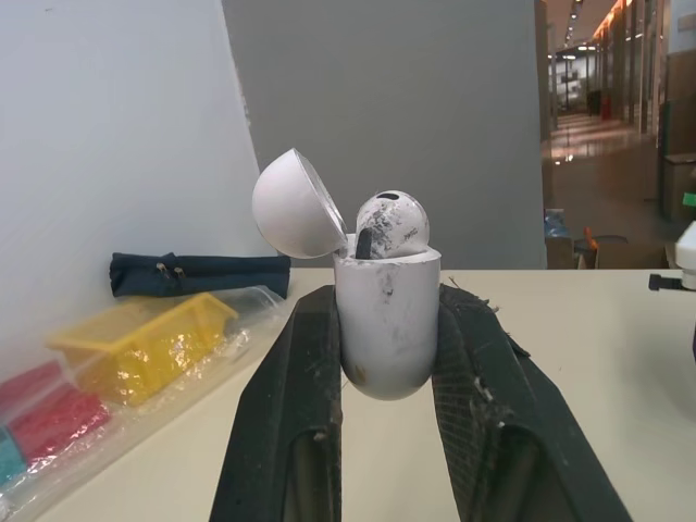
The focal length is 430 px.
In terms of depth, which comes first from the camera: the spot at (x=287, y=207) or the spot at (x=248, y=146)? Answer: spot at (x=287, y=207)
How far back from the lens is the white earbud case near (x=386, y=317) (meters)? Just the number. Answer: 0.075
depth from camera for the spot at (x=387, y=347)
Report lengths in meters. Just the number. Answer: 0.077
